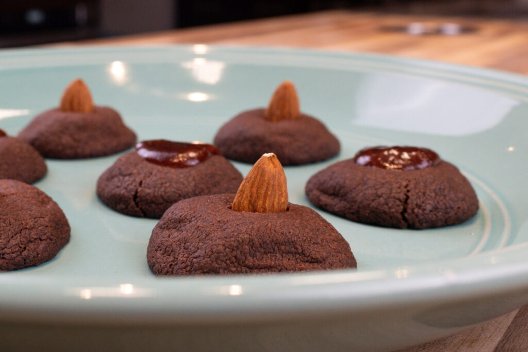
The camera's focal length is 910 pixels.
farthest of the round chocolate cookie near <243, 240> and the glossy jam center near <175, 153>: the glossy jam center
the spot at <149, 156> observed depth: 264 mm
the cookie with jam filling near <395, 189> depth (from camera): 251 mm
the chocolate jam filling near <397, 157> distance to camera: 259 mm
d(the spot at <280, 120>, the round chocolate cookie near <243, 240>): 103 mm
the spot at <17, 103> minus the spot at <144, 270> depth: 106 mm
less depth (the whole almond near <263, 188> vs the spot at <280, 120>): the whole almond near <263, 188>
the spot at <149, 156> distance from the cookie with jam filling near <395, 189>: 71 mm
